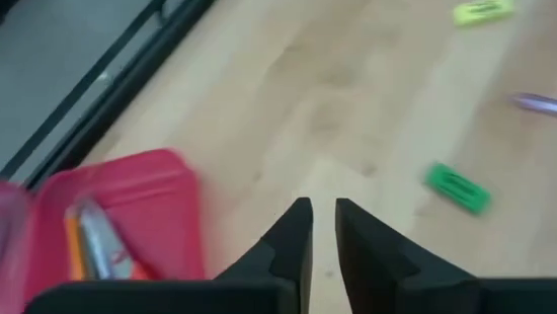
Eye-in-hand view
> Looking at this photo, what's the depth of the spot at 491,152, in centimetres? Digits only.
25.7
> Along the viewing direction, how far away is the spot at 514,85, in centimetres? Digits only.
27.3
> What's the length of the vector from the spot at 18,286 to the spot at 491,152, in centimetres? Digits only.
39.2
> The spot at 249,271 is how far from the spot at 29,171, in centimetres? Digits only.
36.0
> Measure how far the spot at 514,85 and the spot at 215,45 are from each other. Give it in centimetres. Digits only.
29.3
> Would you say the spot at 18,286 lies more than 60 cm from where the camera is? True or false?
False
